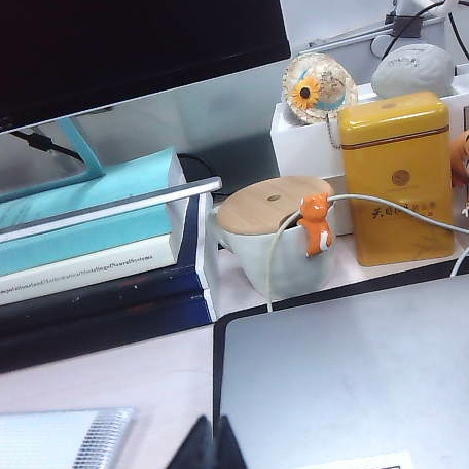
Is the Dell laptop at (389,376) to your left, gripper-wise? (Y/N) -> N
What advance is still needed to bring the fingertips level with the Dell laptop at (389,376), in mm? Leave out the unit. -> 131
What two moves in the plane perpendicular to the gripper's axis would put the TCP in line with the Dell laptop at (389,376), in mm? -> right by 81; down by 130
